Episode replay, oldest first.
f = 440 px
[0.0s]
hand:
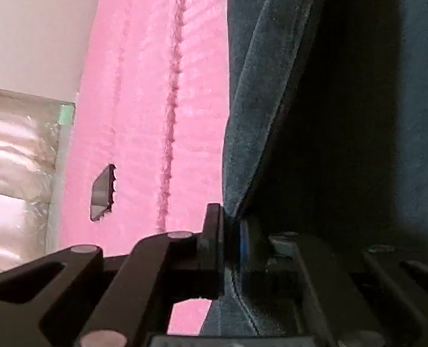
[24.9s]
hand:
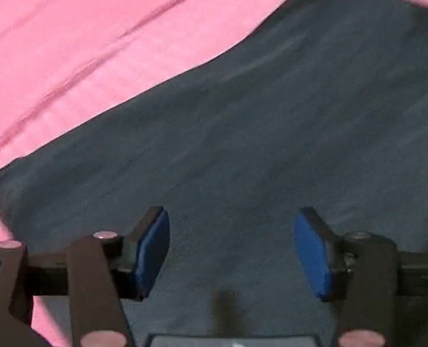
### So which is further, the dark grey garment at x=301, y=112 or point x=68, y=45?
point x=68, y=45

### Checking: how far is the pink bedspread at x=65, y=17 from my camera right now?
2.3 ft

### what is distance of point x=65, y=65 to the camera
1.8 ft

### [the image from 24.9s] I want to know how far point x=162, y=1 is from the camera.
2.0 ft

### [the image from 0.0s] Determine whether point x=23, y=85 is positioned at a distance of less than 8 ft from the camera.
yep

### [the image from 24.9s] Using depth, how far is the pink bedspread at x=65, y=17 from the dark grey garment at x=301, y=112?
1.8 ft

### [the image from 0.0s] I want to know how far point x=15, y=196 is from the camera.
6.9 ft

